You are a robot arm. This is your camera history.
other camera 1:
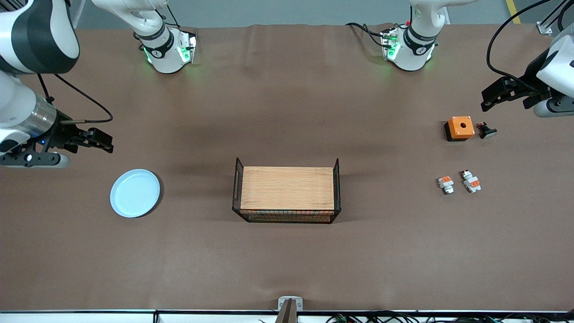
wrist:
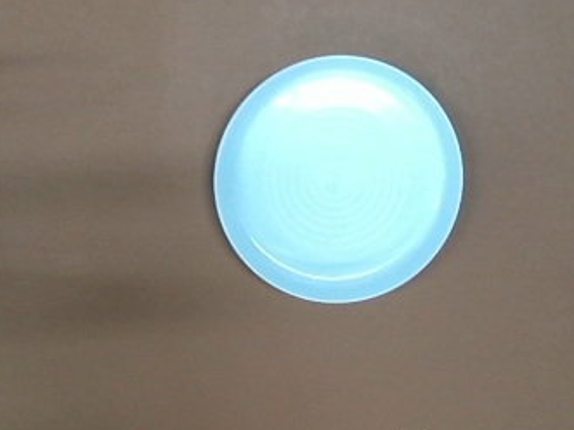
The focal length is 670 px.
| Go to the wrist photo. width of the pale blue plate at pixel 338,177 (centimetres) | 18.9 |
